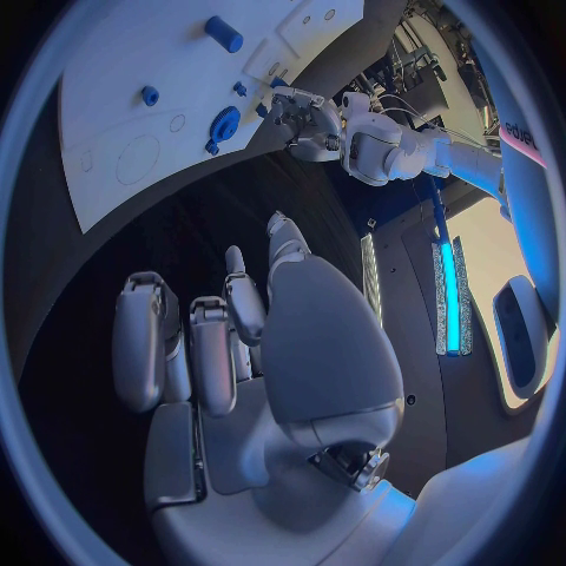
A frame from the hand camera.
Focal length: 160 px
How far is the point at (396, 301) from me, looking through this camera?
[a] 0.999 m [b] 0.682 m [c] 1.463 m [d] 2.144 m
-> c
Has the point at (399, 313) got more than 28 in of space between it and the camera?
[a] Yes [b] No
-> a
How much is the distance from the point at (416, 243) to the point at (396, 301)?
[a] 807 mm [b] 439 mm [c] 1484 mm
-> a
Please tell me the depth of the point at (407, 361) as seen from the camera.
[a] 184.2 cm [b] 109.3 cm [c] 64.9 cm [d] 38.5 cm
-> b
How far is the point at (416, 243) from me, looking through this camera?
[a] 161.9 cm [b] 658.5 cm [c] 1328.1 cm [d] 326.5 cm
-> a
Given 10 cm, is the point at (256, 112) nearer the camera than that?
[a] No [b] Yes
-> a
